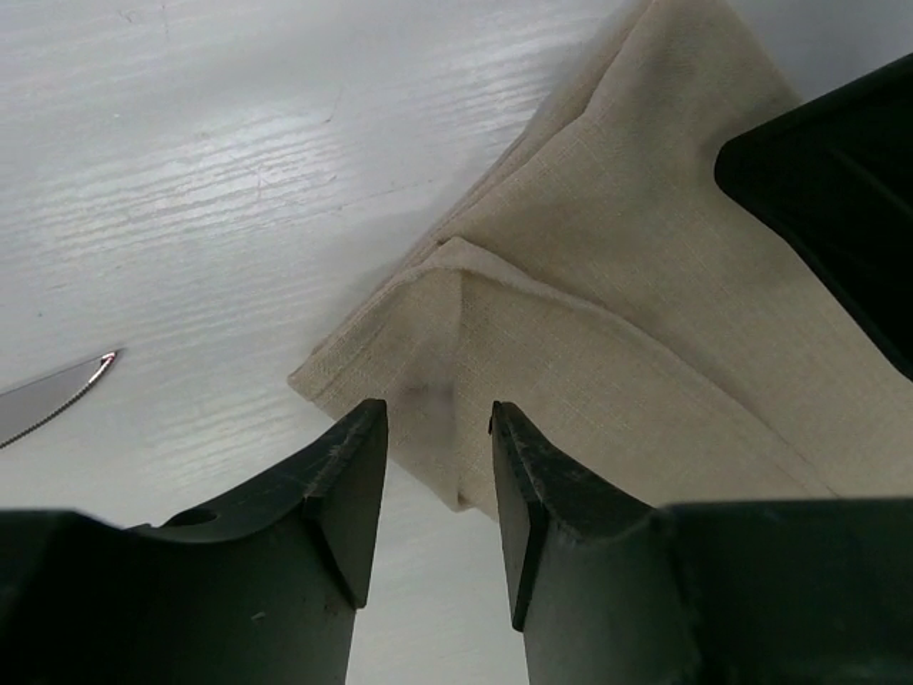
what sideways move puts the gripper in line with the cloth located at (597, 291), in centimetres? 5 cm right
The knife within 10 cm of the fingers' ends? no
If we only count the gripper's forward direction, how far is the cloth from the fingertips, in centimetres? 5 cm
